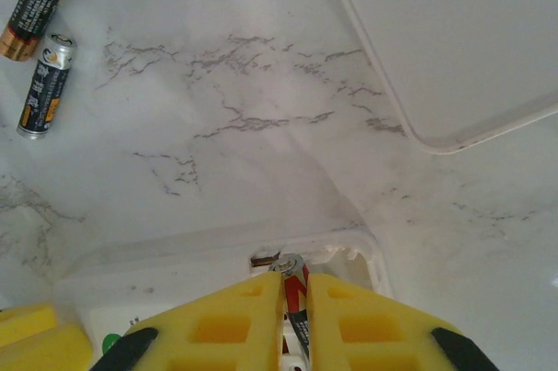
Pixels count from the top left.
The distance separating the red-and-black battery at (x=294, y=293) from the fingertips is 0.1 in.
